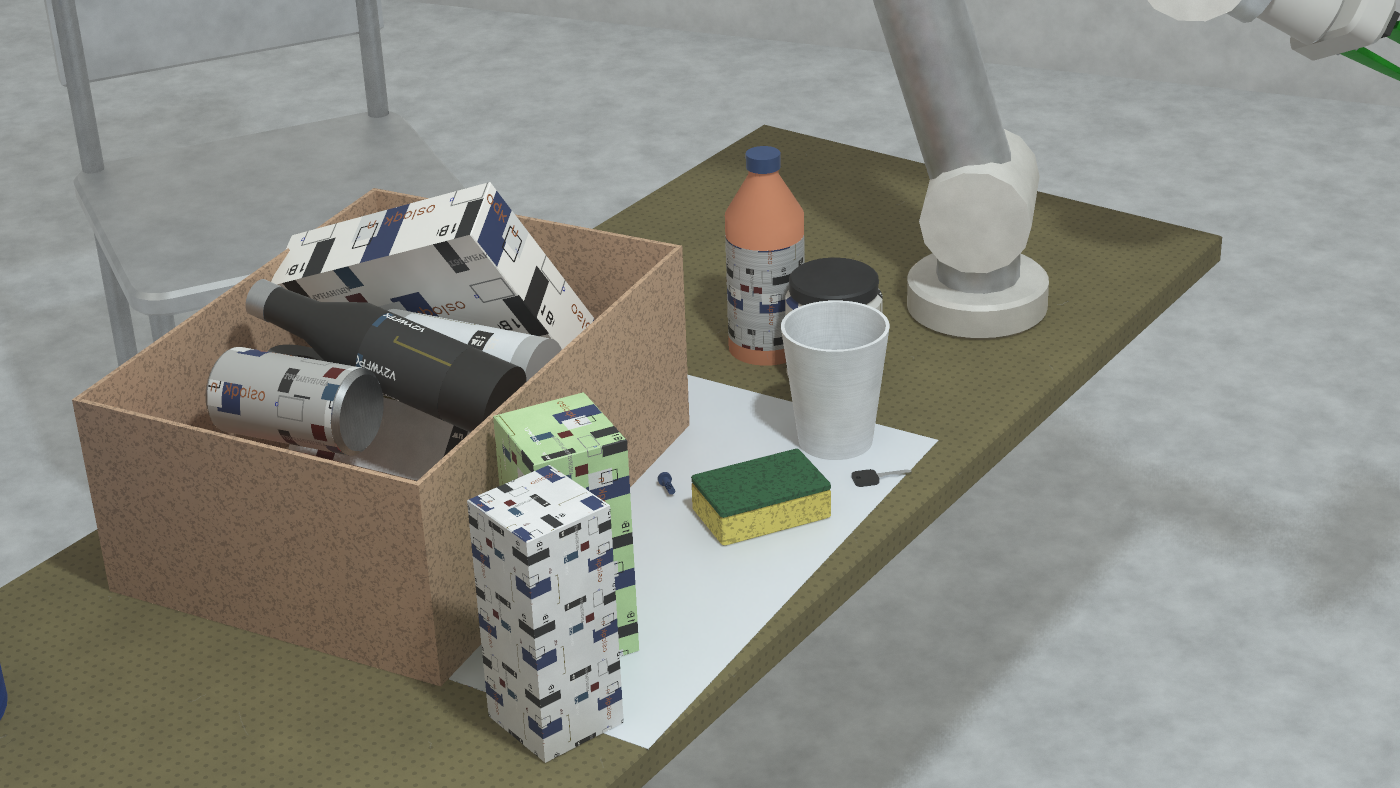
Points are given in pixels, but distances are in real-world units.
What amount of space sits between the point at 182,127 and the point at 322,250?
248.0 cm

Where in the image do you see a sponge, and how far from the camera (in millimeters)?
(761,496), 1768 millimeters

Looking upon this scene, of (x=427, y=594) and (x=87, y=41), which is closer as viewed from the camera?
(x=427, y=594)

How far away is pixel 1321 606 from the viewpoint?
9.075 ft

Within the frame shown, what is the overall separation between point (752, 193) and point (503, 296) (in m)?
0.277

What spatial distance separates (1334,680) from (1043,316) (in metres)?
0.816

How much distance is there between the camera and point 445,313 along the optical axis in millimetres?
1822

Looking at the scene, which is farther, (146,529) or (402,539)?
(146,529)

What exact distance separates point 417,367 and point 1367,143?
8.819ft

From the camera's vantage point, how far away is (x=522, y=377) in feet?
5.599

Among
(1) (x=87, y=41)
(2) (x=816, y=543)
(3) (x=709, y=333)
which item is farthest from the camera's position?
(1) (x=87, y=41)

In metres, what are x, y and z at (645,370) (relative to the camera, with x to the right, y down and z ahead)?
(-0.044, -0.019, 1.830)

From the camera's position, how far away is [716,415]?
1.944 metres

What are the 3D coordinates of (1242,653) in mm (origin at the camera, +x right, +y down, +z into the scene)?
(645, 308, 2689)

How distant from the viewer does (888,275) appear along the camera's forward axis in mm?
2164

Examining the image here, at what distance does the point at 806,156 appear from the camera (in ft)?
7.918

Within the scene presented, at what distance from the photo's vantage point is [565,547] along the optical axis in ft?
4.849

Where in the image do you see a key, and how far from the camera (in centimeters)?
(874,477), 184.3 centimeters

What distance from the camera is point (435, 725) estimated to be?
5.200ft
